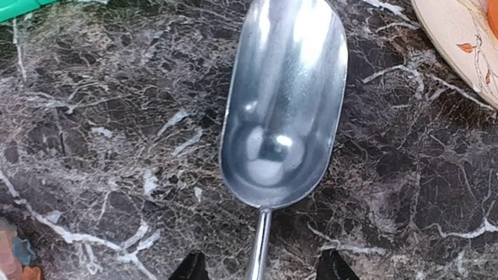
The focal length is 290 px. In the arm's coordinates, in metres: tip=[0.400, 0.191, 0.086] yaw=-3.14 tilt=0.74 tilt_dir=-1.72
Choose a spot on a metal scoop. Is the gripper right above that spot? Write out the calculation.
Metal scoop: at (285, 95)
Where the gripper would land: (247, 237)
Offset right in the picture ~ 0.015 m
Offset up in the picture ~ 0.073 m
Picture right, in the arm's axes = (cos(yaw), sin(yaw)) = (cos(-3.14), sin(-3.14)) = (-1.000, -0.002)
Picture up, in the arm's axes = (-sin(yaw), cos(yaw)) = (0.002, -1.000)
Move = offset right * picture right + offset up * picture up = 0.015 * (-1.000, -0.002) + 0.073 * (0.002, -1.000) = (-0.015, -0.073) m
Goal = tip + move = (0.400, 0.191) + (-0.015, -0.073) = (0.385, 0.118) m
Length of the move = sqrt((-0.015)**2 + (-0.073)**2) = 0.075 m
Lined up (within 0.02 m)? 0.075 >= 0.02, so no
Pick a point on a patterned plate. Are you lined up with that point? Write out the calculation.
Patterned plate: at (459, 32)
Where the gripper would land: (247, 237)
Offset right in the picture ~ 0.189 m
Offset up in the picture ~ 0.156 m
Picture right, in the arm's axes = (cos(yaw), sin(yaw)) = (cos(-3.14), sin(-3.14)) = (-1.000, -0.002)
Picture up, in the arm's axes = (-sin(yaw), cos(yaw)) = (0.002, -1.000)
Move = offset right * picture right + offset up * picture up = 0.189 * (-1.000, -0.002) + 0.156 * (0.002, -1.000) = (-0.189, -0.156) m
Goal = tip + move = (0.400, 0.191) + (-0.189, -0.156) = (0.211, 0.035) m
Length of the move = sqrt((-0.189)**2 + (-0.156)**2) = 0.245 m
Lined up (within 0.02 m)? 0.245 >= 0.02, so no
